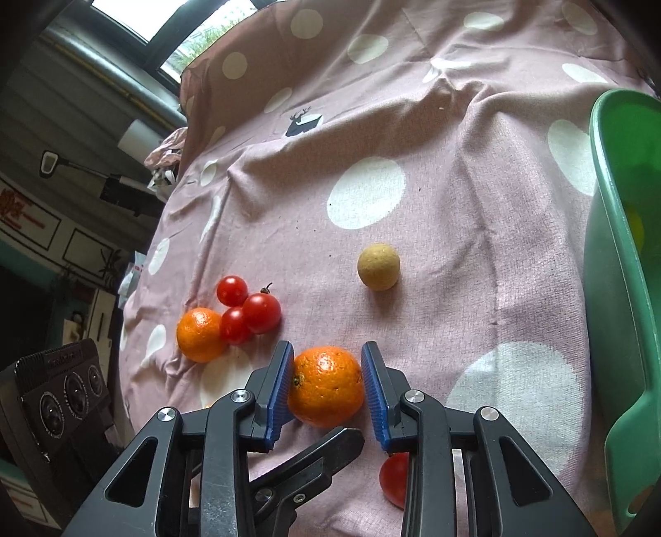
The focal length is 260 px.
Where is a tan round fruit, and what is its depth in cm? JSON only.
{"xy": [379, 260], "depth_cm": 13.8}
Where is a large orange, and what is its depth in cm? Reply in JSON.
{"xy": [326, 392], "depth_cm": 11.0}
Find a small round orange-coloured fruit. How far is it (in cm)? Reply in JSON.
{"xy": [198, 329], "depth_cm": 18.3}
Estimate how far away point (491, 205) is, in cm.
11.4
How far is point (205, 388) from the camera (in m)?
0.20
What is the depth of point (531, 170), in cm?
9.4
